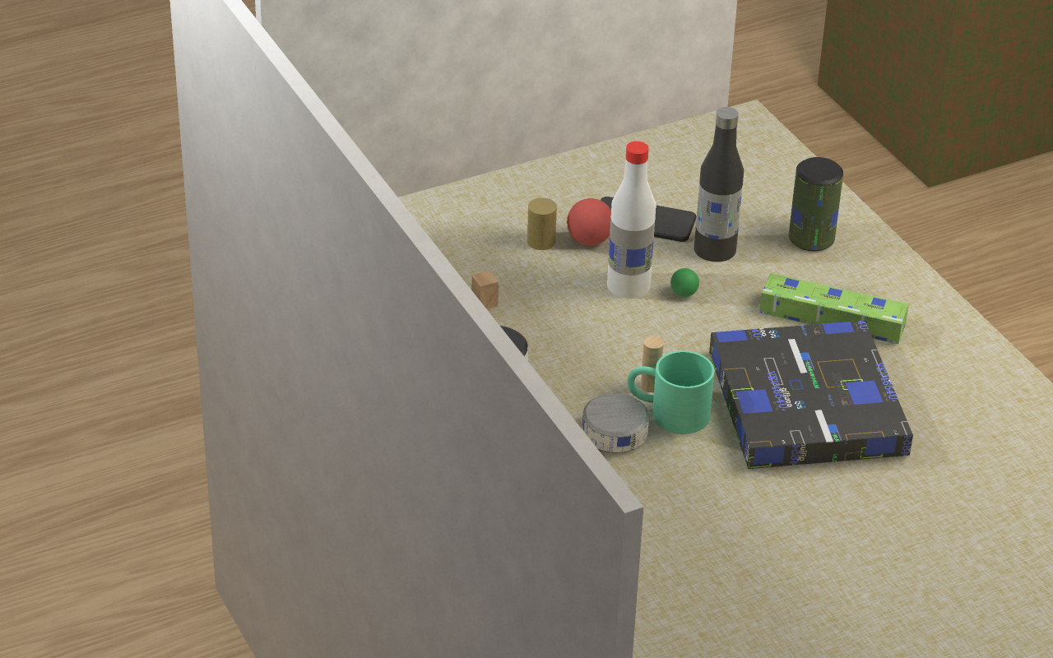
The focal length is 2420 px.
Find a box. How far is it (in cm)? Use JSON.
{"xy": [809, 395], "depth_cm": 313.4}
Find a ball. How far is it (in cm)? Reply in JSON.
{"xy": [589, 221], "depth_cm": 339.0}
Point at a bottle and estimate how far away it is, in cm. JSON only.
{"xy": [632, 228], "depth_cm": 326.8}
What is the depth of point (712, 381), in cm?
310.1
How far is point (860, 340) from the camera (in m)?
3.225
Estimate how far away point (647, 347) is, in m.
3.142
